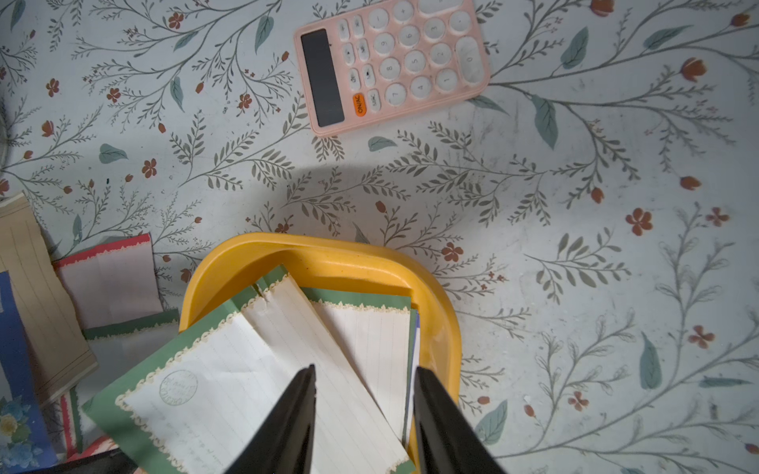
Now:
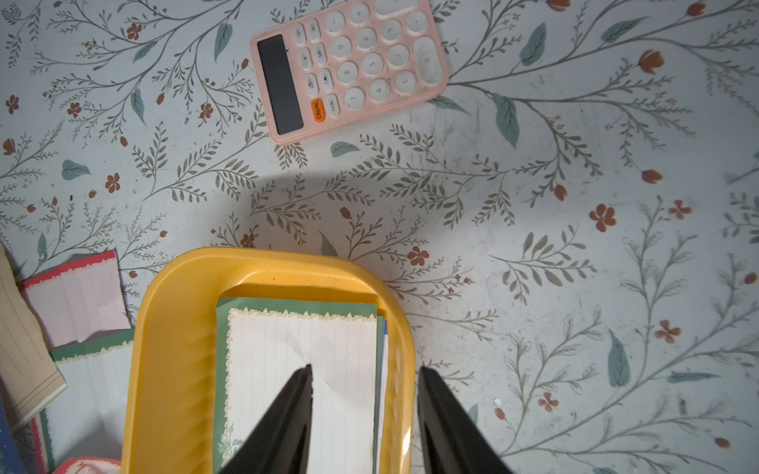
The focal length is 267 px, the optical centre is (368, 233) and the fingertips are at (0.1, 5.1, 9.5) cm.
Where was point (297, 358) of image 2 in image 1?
[329, 346]
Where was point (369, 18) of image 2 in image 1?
[413, 16]
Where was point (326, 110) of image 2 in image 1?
[368, 104]
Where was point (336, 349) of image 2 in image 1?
[369, 339]
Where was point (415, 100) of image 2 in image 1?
[455, 99]
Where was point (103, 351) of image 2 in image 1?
[136, 332]
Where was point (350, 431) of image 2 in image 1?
[381, 420]
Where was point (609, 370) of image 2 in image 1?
[640, 372]
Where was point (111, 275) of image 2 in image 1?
[145, 258]
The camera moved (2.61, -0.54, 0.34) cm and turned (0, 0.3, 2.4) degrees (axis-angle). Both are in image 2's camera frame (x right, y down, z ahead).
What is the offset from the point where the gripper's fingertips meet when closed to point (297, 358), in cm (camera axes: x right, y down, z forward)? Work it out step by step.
Same point in image 1: (329, 346)
Lens distortion: small
Without the rotation = (329, 346) rotated by (0, -0.3, -2.4) degrees = (332, 348)
Shift in x = 332 - 297 = 35 px
Pixels from centre = 332 - 368 = -36 px
Depth = (focal length * move right - pixels from centre * move ahead) / shift = (267 * 2.61 - (-36) * 0.34) / 35 = (696.87 - (-12.24)) / 35 = 709.11 / 35 = 20.3 cm
Right of the camera ~ -5.5 cm
Down from the camera ~ 8.9 cm
Offset = (right, down, depth) - fingertips = (-5.5, 8.9, 20.3) - (0.1, 5.1, 9.5) = (-5.6, 3.8, 10.8) cm
Would closing now pinch that exact spot? no
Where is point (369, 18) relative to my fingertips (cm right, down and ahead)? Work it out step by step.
Same point in image 1: (413, 16)
Lens distortion: small
Without the rotation = (413, 16) rotated by (0, -0.3, -2.4) degrees = (402, 15)
Shift in x = 402 - 369 = 33 px
Pixels from centre = 402 - 368 = 34 px
Depth = (focal length * move right - pixels from centre * move ahead) / shift = (267 * 2.61 - 34 * 0.34) / 33 = (696.87 - 11.56) / 33 = 685.31 / 33 = 20.8 cm
Right of the camera ~ 0.1 cm
Down from the camera ~ -15.6 cm
Offset = (right, down, depth) - fingertips = (0.1, -15.6, 20.8) - (0.1, 5.1, 9.5) = (0.0, -20.7, 11.3) cm
Would closing now pinch that exact spot? no
